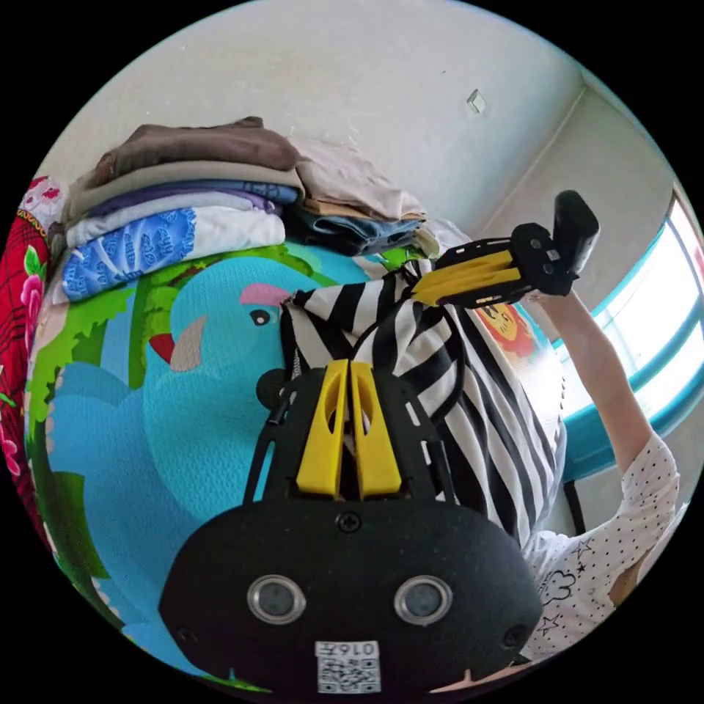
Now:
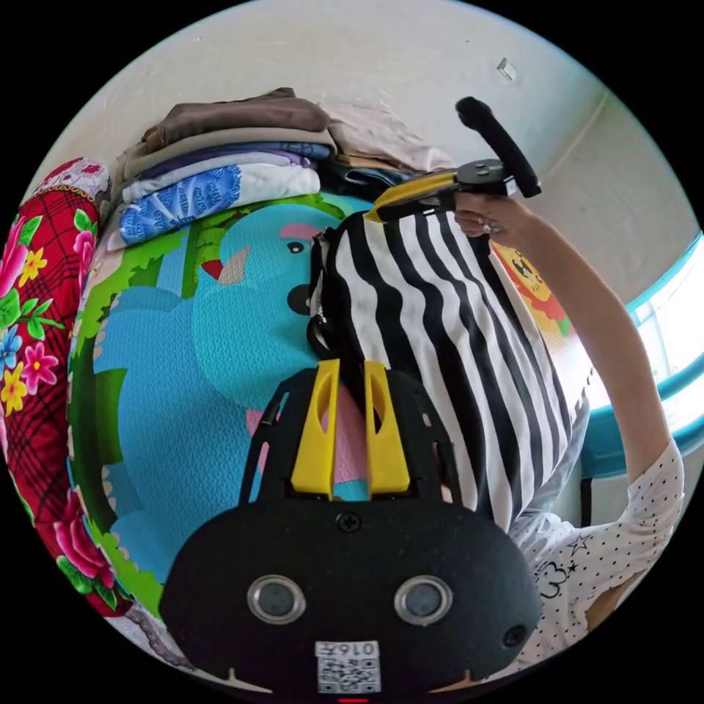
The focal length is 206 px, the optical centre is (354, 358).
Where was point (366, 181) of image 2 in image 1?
[335, 230]
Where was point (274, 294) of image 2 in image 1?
[239, 385]
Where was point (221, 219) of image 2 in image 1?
[172, 275]
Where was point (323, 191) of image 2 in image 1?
[288, 241]
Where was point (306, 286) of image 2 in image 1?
[277, 371]
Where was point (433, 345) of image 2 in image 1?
hidden
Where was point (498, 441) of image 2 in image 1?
[493, 502]
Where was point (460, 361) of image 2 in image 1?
[452, 437]
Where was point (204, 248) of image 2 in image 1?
[152, 315]
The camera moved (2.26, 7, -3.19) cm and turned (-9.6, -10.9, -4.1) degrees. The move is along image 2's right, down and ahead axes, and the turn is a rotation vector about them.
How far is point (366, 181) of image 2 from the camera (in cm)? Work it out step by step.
Same point in image 1: (335, 230)
Lens distortion: too large to triangulate
Depth by eye ~ 35.2 cm
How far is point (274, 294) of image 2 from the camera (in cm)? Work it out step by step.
Same point in image 1: (239, 385)
Lens distortion: too large to triangulate
Depth by eye ~ 25.2 cm
